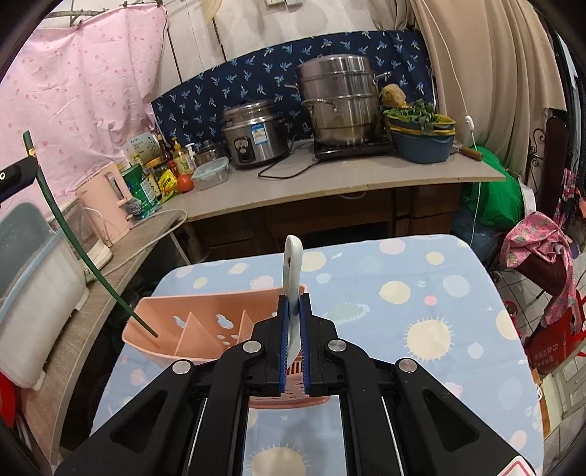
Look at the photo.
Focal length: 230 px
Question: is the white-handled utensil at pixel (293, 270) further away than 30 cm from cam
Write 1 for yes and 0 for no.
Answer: 0

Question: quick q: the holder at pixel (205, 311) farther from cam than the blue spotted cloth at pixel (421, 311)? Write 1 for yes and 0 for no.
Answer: 0

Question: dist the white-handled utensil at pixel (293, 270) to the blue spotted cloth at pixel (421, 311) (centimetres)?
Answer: 25.5 cm.

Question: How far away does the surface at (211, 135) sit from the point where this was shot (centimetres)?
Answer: 106.0 cm.

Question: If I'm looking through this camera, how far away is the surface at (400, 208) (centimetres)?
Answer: 71.9 cm.

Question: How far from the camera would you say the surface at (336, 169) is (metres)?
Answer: 0.667 m.

